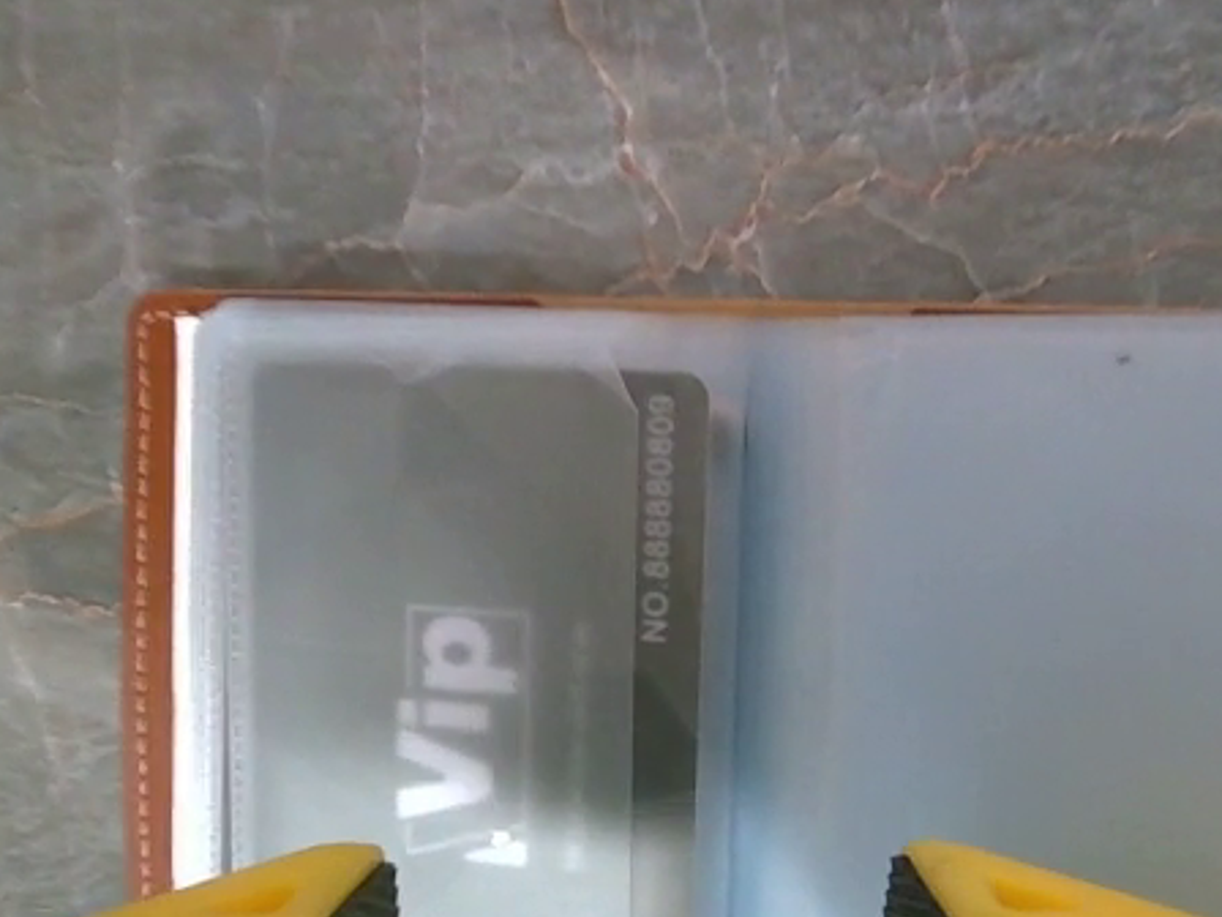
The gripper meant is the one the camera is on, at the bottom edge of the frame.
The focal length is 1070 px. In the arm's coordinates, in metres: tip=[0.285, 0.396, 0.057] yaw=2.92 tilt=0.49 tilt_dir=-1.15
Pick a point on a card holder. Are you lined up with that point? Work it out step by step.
Card holder: at (1062, 634)
Where the gripper would land: (706, 797)
Offset right in the image ≈ 0.036 m
Offset up in the image ≈ 0.019 m
Image right, in the arm's axes = (cos(yaw), sin(yaw)) = (cos(2.92), sin(2.92)) = (-0.976, 0.220)
Image up, in the arm's axes = (-sin(yaw), cos(yaw)) = (-0.220, -0.976)
Move = offset right · image right + offset up · image up = 0.036 · (-0.976, 0.220) + 0.019 · (-0.220, -0.976) = (-0.039, -0.011) m
Target = tip + move = (0.285, 0.396) + (-0.039, -0.011) = (0.246, 0.385) m
Distance to move = √((-0.039)² + (-0.011)²) = 0.041 m
Lined up (within 0.02 m)? 0.041 ≥ 0.02, so no
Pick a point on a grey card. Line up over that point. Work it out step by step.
Grey card: at (475, 661)
Where the gripper would land: (706, 797)
Offset right in the image ≈ -0.027 m
Offset up in the image ≈ 0.013 m
Image right, in the arm's axes = (cos(yaw), sin(yaw)) = (cos(2.92), sin(2.92)) = (-0.976, 0.220)
Image up, in the arm's axes = (-sin(yaw), cos(yaw)) = (-0.220, -0.976)
Move = offset right · image right + offset up · image up = -0.027 · (-0.976, 0.220) + 0.013 · (-0.220, -0.976) = (0.023, -0.019) m
Target = tip + move = (0.285, 0.396) + (0.023, -0.019) = (0.308, 0.377) m
Distance to move = √(0.023² + (-0.019)²) = 0.030 m
Lined up before moving (within 0.02 m)? 0.030 ≥ 0.02, so no
